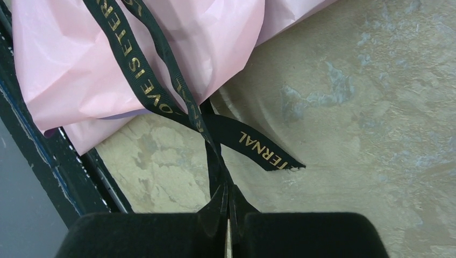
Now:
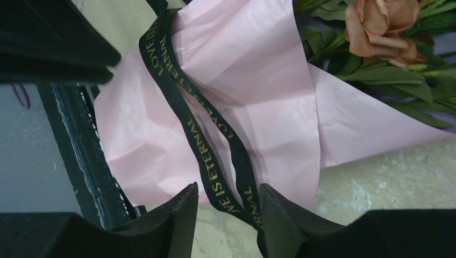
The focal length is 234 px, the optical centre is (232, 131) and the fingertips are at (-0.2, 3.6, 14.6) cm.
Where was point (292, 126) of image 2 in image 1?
out of view
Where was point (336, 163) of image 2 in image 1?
[294, 19]
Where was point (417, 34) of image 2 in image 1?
out of view
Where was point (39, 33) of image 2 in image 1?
out of view
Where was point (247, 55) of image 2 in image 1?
out of view
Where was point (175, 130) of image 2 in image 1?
[98, 42]
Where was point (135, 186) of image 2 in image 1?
[48, 117]
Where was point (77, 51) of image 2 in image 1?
out of view
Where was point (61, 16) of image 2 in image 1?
out of view
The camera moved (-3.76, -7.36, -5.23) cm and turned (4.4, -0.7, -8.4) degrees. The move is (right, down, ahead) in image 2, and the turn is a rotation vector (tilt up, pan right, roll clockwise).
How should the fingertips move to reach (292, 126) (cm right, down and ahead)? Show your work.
Same point in image 1: out of view, so can't triangulate
Depth by eye ≈ 19.2 cm
Right of the camera = (x - centre x) × depth / focal length = (292 - 232) × 19.2 / 234 = 4.9 cm
Down from the camera = (y - centre y) × depth / focal length = (126 - 131) × 19.2 / 234 = -0.4 cm
Offset = (right, down, depth) - fingertips = (4.9, -0.4, 19.2) - (-0.2, 3.6, 14.6) = (5.1, -4.0, 4.6) cm
Would closing now pinch that exact spot? no
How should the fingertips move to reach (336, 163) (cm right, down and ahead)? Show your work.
Same point in image 1: (294, 19)
Lens distortion: small
Without the rotation = (294, 19) rotated by (-4.4, 0.7, 8.4) degrees = (309, 50)
Shift in y = 50 - 163 = -113 px
Pixels from centre = 50 - 131 = -81 px
Depth = (focal length × move down - pixels from centre × move ahead) / shift = (234 × (-7.36) - (-81) × (-5.23)) / (-113) = (-1722.24 - 423.63) / (-113) = -2145.87 / (-113) = 19.0 cm
Right of the camera = (x - centre x) × depth / focal length = (336 - 232) × 19.0 / 234 = 8.4 cm
Down from the camera = (y - centre y) × depth / focal length = (163 - 131) × 19.0 / 234 = 2.6 cm
Offset = (right, down, depth) - fingertips = (8.4, 2.6, 19.0) - (-0.2, 3.6, 14.6) = (8.6, -1.0, 4.4) cm
Would closing now pinch that exact spot? no
